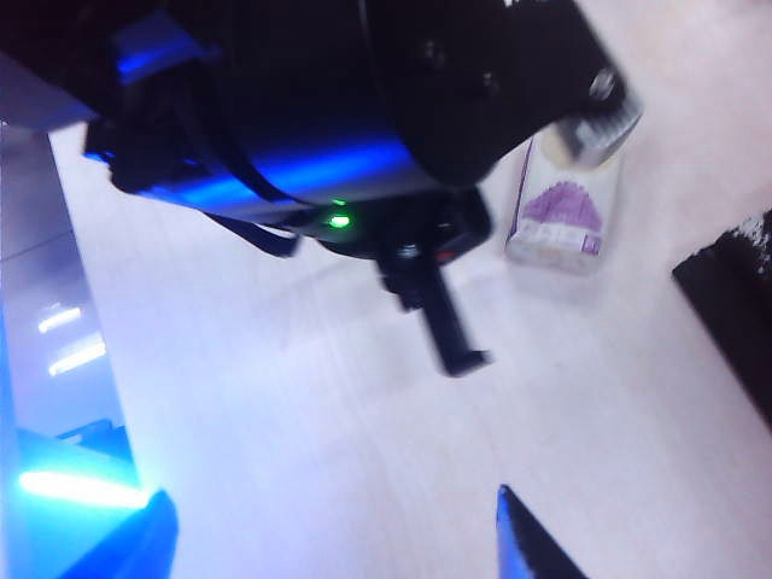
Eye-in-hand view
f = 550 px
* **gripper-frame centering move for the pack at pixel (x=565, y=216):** right by 0.101 m and down by 0.046 m
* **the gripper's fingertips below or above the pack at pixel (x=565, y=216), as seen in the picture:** below
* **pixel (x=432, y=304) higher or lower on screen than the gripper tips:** higher
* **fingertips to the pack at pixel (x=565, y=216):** 0.250 m
